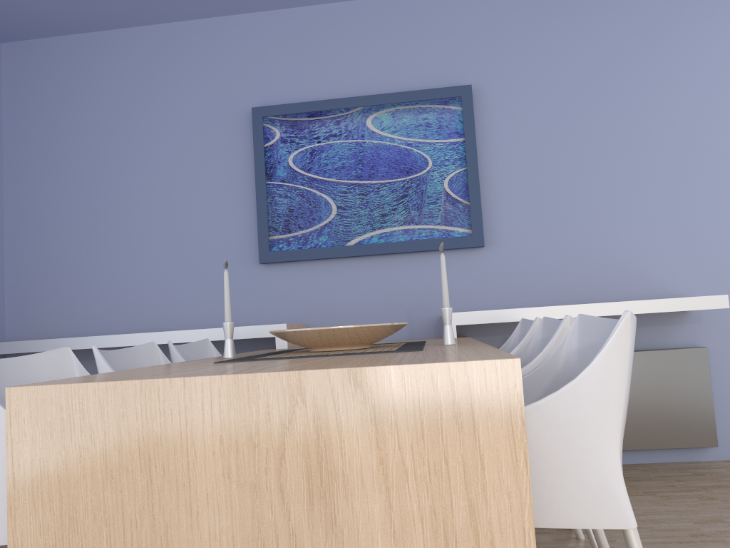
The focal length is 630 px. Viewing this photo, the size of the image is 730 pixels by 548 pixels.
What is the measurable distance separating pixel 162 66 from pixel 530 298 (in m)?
2.55

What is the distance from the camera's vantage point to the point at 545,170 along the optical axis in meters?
3.48

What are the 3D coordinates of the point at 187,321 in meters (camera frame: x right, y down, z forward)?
(-1.02, 0.27, 3.65)

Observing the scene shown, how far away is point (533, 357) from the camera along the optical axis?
229 cm

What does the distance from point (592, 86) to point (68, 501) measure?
10.7 feet

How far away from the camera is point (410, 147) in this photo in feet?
11.5

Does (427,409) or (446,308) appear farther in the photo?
(446,308)

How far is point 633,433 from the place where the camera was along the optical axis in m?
3.24

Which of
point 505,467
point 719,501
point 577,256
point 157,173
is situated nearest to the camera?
point 505,467

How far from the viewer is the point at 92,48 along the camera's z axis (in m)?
3.85

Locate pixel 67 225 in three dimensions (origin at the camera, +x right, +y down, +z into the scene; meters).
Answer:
(-1.78, -0.29, 3.78)

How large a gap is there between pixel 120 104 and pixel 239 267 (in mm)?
1246

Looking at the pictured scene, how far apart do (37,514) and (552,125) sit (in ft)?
10.2

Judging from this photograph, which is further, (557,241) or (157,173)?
(157,173)

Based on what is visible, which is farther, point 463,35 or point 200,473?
point 463,35

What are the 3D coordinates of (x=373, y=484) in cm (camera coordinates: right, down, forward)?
(2, 39, 116)

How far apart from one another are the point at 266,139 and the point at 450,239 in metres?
1.19

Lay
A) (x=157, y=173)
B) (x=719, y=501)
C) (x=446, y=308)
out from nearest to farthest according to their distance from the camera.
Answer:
(x=446, y=308)
(x=719, y=501)
(x=157, y=173)

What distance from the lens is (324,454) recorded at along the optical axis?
1.17 meters

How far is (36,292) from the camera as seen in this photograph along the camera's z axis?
377 centimetres

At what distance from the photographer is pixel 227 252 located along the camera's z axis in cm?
365

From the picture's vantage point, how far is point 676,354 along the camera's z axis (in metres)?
3.25

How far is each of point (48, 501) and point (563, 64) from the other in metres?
3.28
